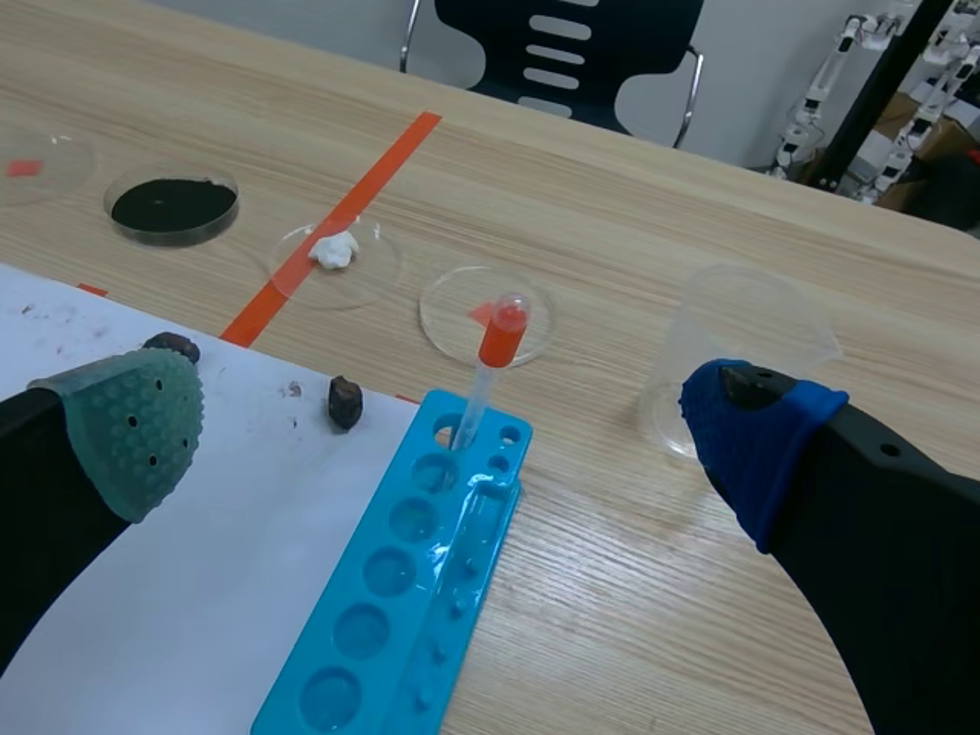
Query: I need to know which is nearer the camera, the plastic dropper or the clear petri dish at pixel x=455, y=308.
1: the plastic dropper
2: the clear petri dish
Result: 1
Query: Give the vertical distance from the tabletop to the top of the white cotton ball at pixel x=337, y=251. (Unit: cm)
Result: 1.5 cm.
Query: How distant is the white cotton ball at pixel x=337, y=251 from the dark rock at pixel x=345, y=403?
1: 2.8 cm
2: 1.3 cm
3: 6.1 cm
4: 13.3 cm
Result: 4
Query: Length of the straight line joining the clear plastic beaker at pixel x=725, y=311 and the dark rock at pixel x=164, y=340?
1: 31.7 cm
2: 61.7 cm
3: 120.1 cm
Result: 1
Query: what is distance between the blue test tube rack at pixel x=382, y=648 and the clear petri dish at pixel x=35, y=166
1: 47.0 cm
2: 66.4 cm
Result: 1
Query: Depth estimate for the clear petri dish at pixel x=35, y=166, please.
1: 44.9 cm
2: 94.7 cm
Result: 1
